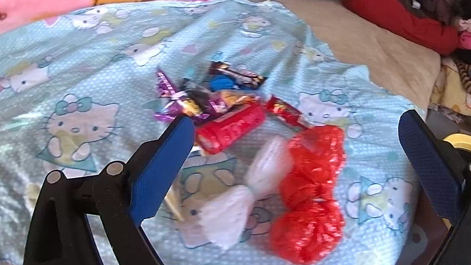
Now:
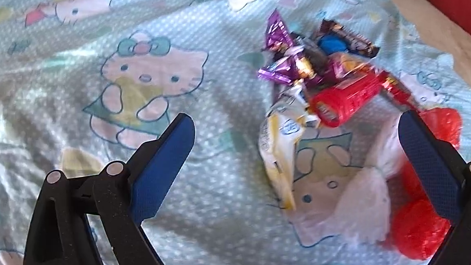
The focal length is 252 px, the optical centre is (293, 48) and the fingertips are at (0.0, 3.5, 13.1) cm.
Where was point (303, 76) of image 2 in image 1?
[189, 115]
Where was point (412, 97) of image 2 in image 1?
[301, 118]
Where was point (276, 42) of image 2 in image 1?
[165, 90]
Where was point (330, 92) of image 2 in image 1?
[208, 126]
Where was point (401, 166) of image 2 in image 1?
[277, 182]
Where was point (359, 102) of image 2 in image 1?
[237, 131]
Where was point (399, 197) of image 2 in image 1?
[277, 208]
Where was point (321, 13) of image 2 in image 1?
[217, 54]
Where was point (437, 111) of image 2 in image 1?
[315, 130]
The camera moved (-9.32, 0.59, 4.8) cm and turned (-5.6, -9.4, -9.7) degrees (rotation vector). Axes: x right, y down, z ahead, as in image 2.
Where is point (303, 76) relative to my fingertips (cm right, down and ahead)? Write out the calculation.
Same point in image 1: (189, 115)
Lens distortion: too large to triangulate
Depth by eye ≈ 23.9 cm
Right of the camera = (x - centre x) · depth / focal length = (303 - 293) · 23.9 / 252 = 0.9 cm
Down from the camera = (y - centre y) · depth / focal length = (76 - 48) · 23.9 / 252 = 2.7 cm
Offset = (right, down, depth) - fingertips = (0.9, 2.7, 23.9) - (0.0, 3.5, 13.1) = (0.9, -0.8, 10.8) cm
Would closing now pinch that exact spot? no
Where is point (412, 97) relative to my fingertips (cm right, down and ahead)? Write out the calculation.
Same point in image 1: (301, 118)
Lens distortion: too large to triangulate
Depth by eye ≈ 27.6 cm
Right of the camera ≈ 14.4 cm
Down from the camera ≈ 5.9 cm
Offset = (right, down, depth) - fingertips = (14.4, 5.9, 27.6) - (0.0, 3.5, 13.1) = (14.4, 2.4, 14.5) cm
Would closing now pinch that exact spot? no
